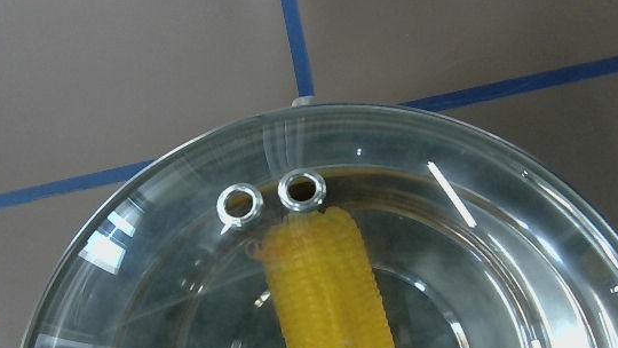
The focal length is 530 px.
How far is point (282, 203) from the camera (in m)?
0.246
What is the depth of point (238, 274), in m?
0.275
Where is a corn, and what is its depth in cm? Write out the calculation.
Position in the image: (327, 303)
Endpoints: (276, 308), (373, 277)
Size in the image = √((373 - 276)² + (308 - 277)²) = 102 px
Real size ≈ 4.8 cm
Distance = focal length · real size / size in the image = 530 · 4.8 / 102 = 24.9 cm
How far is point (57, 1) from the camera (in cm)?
35.6
